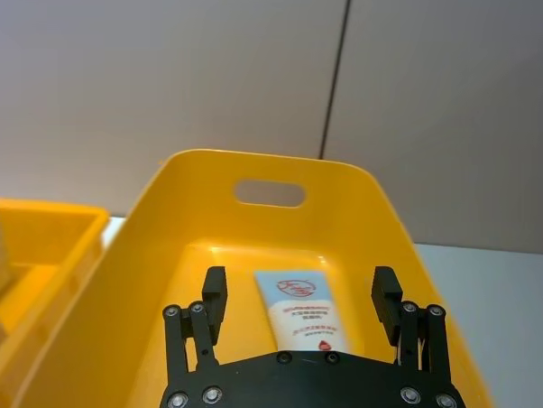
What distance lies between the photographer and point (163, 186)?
0.323 metres

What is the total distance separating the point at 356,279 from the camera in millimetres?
346

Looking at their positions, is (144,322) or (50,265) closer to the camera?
(144,322)

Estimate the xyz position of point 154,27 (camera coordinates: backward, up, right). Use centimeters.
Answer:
(-34.0, 16.8, -11.1)

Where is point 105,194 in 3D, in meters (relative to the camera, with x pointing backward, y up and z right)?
(-0.440, 0.012, -0.204)

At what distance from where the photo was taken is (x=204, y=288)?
15.4 cm

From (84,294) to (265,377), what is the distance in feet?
0.416

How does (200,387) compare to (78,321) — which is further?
(78,321)

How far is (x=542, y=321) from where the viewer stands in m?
0.367

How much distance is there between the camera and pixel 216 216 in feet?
1.298

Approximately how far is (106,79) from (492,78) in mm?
394

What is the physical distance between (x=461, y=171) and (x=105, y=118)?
16.05 inches

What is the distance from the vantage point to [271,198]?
42.7 centimetres

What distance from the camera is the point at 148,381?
0.271 meters

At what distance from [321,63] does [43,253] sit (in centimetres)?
33.4

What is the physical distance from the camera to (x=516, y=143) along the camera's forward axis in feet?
1.270

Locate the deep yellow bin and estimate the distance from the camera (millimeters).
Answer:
(270, 163), 367 millimeters

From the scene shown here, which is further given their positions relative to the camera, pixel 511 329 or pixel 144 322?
pixel 511 329
